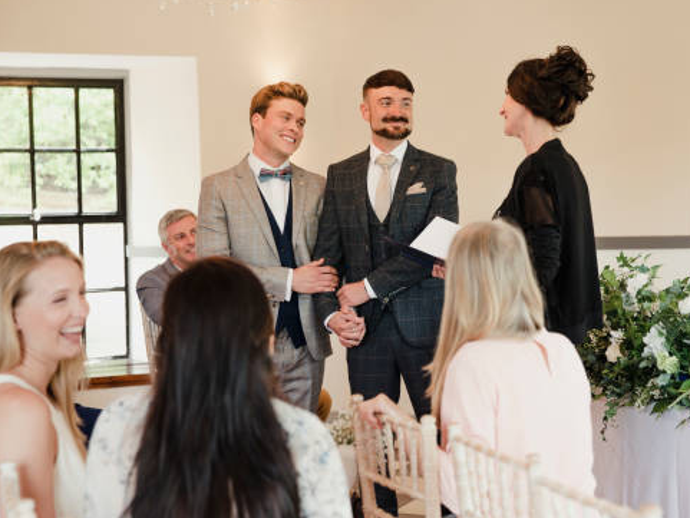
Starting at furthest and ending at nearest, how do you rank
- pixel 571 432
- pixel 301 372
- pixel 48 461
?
pixel 301 372
pixel 571 432
pixel 48 461

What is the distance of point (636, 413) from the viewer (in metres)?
3.05

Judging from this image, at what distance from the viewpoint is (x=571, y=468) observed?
2.10 metres

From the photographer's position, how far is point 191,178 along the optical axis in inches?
228

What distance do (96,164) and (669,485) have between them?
4.16 meters

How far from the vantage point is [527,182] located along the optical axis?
9.80 ft

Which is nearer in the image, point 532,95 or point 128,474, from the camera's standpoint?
point 128,474

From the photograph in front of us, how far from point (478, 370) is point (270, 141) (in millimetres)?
1792

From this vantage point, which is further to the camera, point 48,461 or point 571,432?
point 571,432

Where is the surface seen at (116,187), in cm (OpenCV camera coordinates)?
(-143, -45, 596)

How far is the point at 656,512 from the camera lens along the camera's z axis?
4.01 feet

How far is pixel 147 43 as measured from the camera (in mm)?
5554

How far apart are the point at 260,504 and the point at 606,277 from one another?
2.18 meters

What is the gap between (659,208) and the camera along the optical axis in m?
6.48

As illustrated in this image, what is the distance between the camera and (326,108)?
5.86 metres

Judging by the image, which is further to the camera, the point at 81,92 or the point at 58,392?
the point at 81,92

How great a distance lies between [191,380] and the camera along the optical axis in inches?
54.8

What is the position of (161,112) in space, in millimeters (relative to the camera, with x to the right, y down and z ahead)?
(-1124, -897, 5810)

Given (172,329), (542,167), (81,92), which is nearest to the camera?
(172,329)

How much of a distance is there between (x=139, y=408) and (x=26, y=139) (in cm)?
468

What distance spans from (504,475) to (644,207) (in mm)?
5194

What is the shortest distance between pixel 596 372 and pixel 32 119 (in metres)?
4.01

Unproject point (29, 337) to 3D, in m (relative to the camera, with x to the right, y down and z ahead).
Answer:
(-0.65, 0.16, 1.98)
